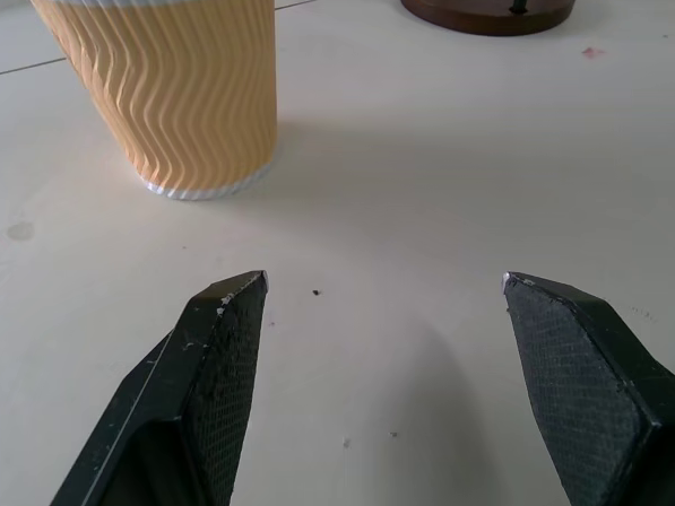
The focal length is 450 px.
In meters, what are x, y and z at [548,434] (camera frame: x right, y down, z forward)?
(0.038, 0.033, 0.080)

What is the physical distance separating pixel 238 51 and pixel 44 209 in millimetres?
88

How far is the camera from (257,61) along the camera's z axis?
13.7cm

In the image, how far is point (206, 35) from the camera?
118 mm

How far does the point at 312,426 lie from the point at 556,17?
0.779 feet

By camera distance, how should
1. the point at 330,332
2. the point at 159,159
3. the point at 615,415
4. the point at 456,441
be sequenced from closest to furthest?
1. the point at 615,415
2. the point at 456,441
3. the point at 330,332
4. the point at 159,159

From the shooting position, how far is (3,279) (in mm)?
134

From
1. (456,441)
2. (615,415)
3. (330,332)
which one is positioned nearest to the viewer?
(615,415)

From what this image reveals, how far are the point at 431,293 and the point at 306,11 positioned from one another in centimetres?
19.4

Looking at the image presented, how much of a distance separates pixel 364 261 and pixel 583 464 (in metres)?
0.079

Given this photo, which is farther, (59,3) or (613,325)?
(59,3)

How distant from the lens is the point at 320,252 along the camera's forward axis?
0.449ft

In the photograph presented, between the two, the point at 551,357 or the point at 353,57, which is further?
the point at 353,57

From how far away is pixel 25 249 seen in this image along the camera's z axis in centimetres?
14.2

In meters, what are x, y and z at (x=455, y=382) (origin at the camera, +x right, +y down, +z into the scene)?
(0.027, 0.030, 0.102)

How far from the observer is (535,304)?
0.282ft

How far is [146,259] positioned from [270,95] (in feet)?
0.228

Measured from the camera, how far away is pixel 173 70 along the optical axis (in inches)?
4.74

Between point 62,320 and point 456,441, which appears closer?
point 456,441

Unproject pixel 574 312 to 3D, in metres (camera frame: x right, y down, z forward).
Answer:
(0.039, 0.010, 0.073)

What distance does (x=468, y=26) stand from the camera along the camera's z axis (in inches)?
8.94

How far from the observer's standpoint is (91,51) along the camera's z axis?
11.7cm
